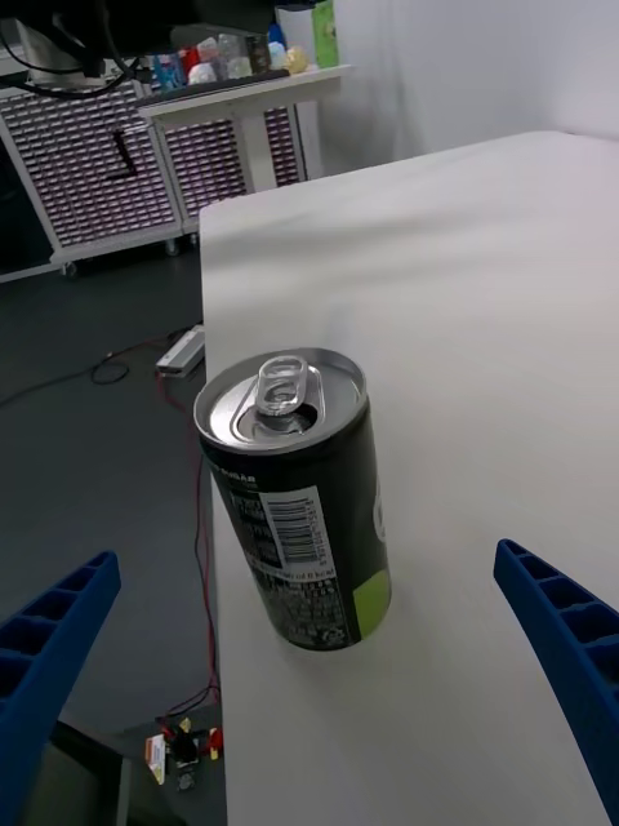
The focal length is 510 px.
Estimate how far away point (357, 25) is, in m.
1.65
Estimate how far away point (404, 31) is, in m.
1.32
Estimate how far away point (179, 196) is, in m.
3.23
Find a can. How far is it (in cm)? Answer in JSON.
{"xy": [293, 457], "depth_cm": 13.2}
